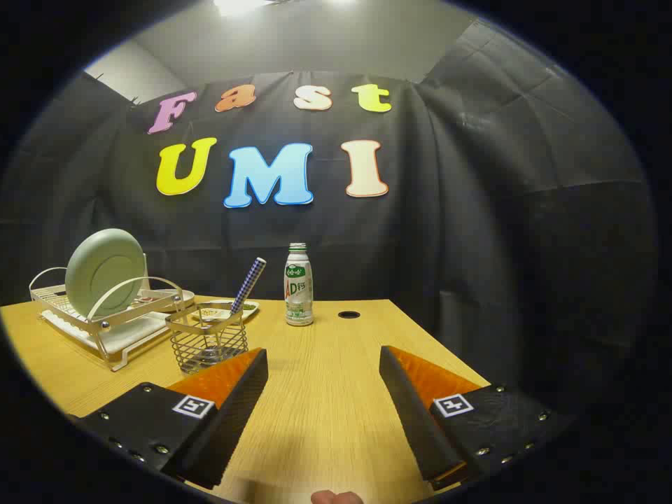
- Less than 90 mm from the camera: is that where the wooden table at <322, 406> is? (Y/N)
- N.
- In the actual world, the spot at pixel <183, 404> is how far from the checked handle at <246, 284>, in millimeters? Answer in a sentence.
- The distance is about 221 mm.
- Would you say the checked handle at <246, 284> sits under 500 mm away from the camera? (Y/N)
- Y.
